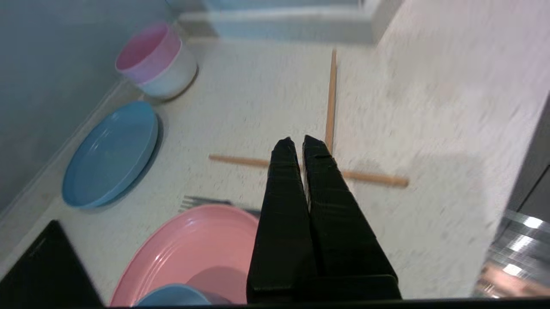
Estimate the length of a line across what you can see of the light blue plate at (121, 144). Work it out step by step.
Actual span: about 20.5 cm
Edges: (72, 206), (151, 107)
Span in pixels = sqrt((151 - 72)^2 + (206 - 107)^2) = 127 px
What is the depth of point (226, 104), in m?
0.436
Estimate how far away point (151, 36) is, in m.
0.503
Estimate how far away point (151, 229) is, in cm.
37.1
